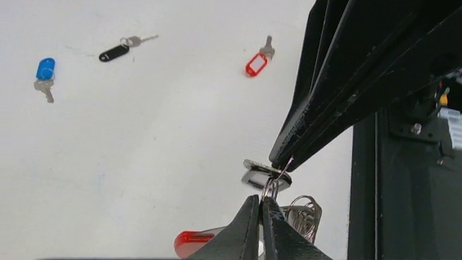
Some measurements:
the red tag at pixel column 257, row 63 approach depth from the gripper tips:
14 inches.
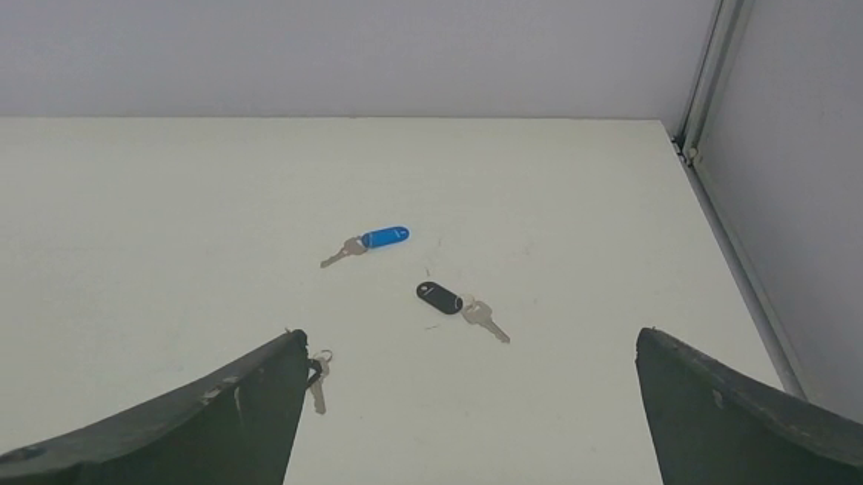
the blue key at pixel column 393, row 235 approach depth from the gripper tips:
12 inches.
